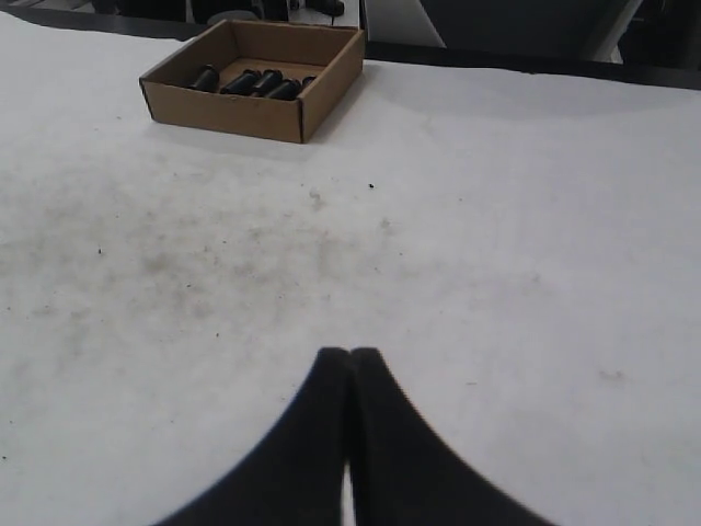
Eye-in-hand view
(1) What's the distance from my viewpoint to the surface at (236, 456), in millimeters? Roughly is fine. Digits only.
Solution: 243
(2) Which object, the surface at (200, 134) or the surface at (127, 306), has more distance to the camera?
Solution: surface at (200, 134)
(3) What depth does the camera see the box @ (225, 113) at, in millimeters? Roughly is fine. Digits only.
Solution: 455
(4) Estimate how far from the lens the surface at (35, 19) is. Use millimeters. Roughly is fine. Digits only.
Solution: 723
